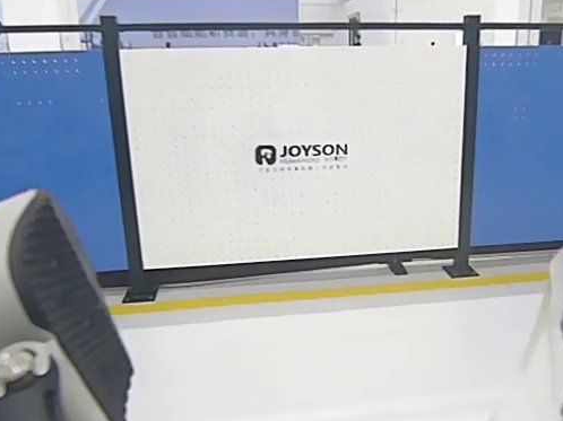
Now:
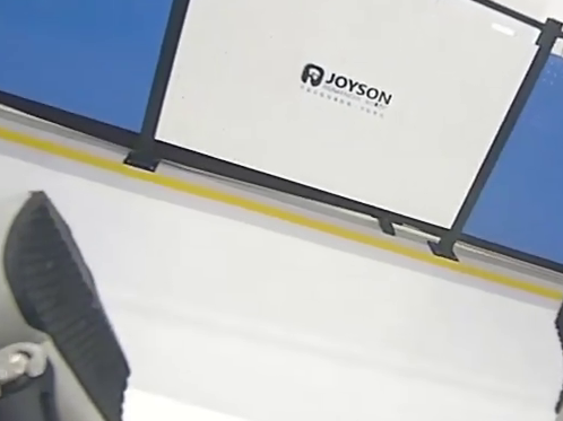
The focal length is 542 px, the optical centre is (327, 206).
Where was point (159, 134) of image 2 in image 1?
[148, 263]
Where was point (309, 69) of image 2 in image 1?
[260, 151]
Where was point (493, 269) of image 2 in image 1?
[516, 270]
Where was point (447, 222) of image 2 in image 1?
[452, 242]
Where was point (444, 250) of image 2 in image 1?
[461, 268]
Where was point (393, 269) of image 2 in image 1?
[409, 308]
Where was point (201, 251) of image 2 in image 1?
[214, 358]
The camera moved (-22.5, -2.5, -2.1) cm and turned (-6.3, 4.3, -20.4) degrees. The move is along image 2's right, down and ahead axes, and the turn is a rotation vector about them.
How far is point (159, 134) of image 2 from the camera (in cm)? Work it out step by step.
Same point in image 1: (148, 263)
Lens distortion: small
Corrected for the turn = (148, 263) rotated by (6.3, -4.3, 20.4) degrees = (104, 130)
Shift in x = 104 - 159 = -55 px
Pixels from centre = 104 - 327 = -223 px
Depth = (focal length * move right - pixels from centre * move ahead) / shift = (542 * (-22.5) - (-223) * (-2.1)) / (-55) = (-12195 - 468.3) / (-55) = -12663.3 / (-55) = 230.2 cm
